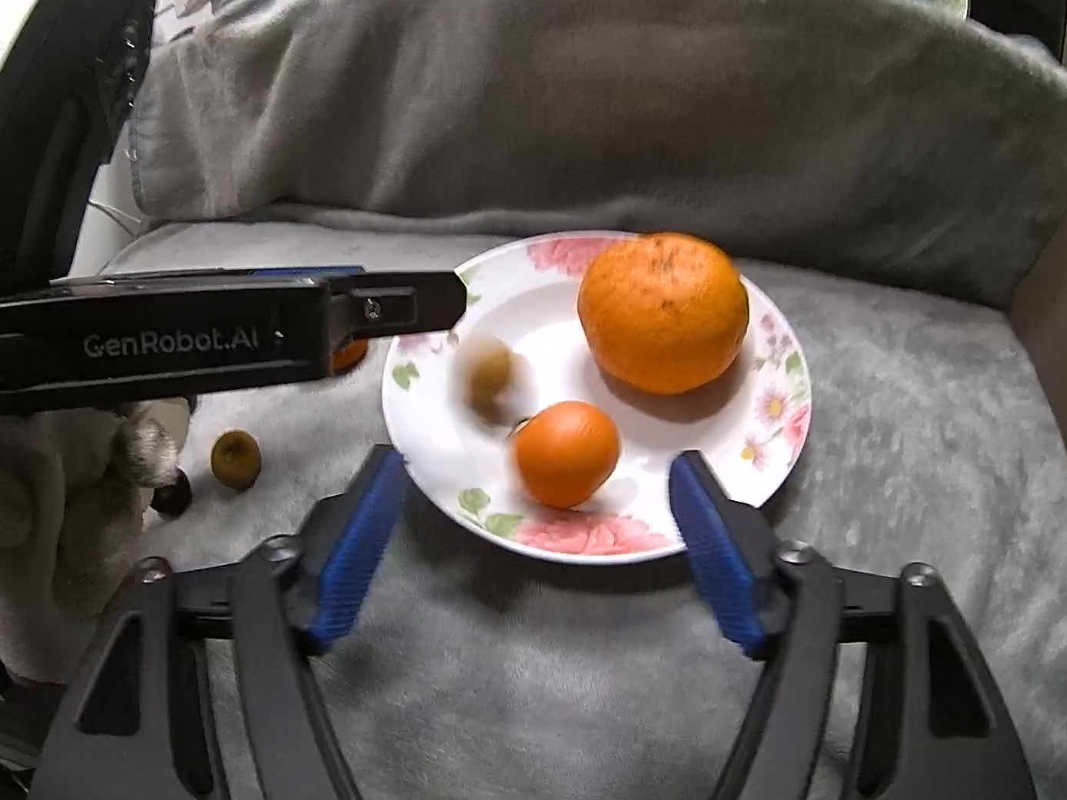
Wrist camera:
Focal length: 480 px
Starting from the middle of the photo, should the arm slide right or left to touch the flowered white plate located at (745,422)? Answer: right
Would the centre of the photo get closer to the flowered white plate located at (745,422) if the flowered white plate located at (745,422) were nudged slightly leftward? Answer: yes
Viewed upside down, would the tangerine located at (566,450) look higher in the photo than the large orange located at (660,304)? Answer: yes
